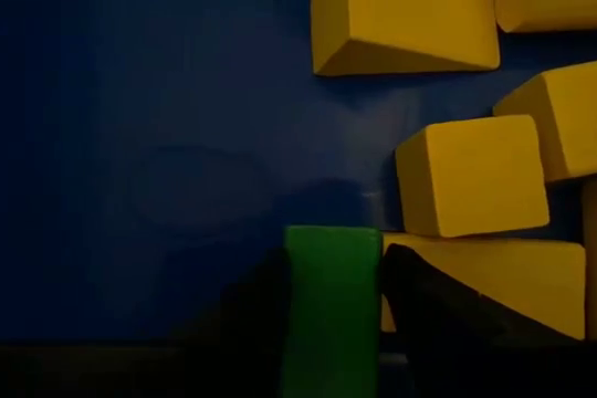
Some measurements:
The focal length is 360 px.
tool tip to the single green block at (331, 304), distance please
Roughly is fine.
2 cm
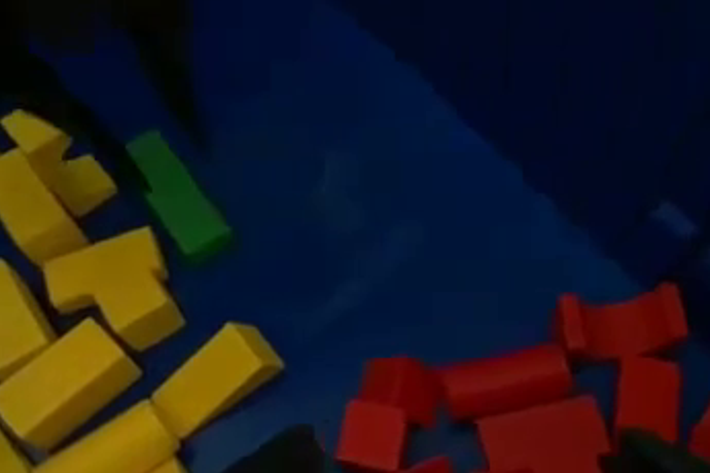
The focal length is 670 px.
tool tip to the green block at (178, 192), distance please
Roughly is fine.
32 cm
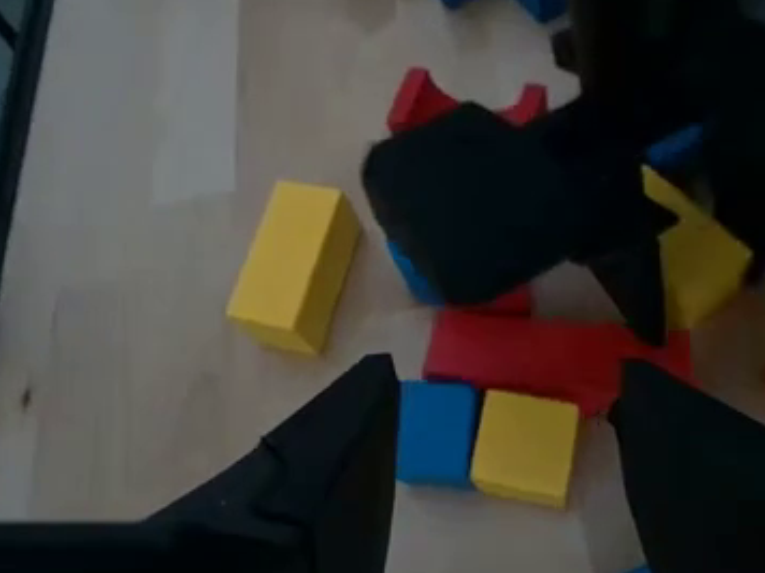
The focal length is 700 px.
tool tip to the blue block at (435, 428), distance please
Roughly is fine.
12 cm
